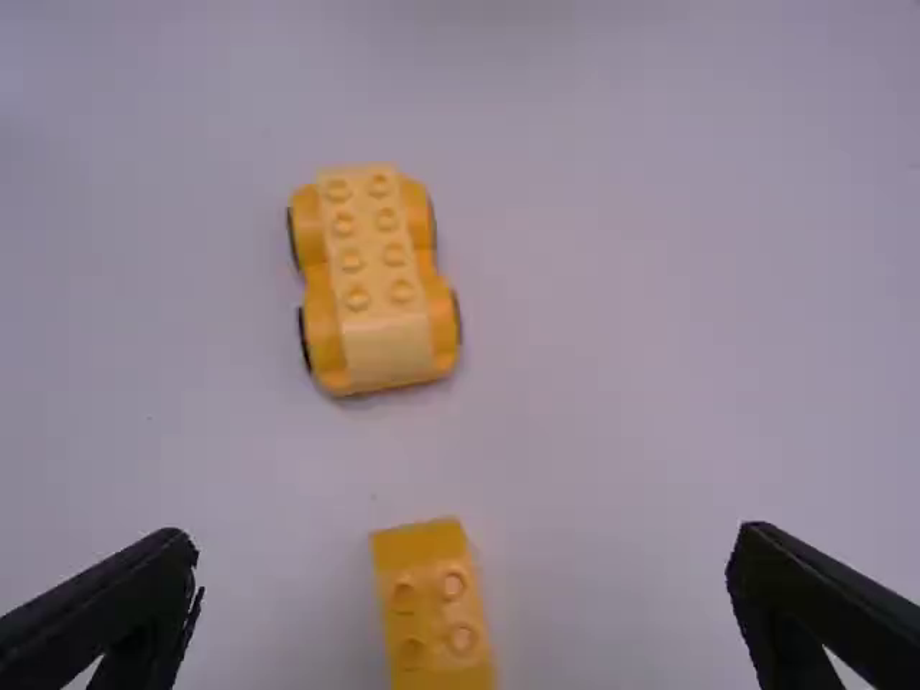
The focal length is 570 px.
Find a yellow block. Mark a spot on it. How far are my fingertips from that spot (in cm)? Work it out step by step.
Where the fingertips would meet: at (465, 558), depth ≈ 9.5 cm
Yellow block: at (433, 611), depth ≈ 17.7 cm
Forward = object depth - fingertip depth = 17.7 - 9.5 = 8.2 cm
Right of the fingertips ≈ -1.0 cm
Down from the fingertips ≈ 4.7 cm
Distance = √(forward² + right² + down²) = √(8.2² + (-1.0)² + 4.7²) = 9.5 cm
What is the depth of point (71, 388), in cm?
21.8
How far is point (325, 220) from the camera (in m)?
0.215
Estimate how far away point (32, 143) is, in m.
0.261
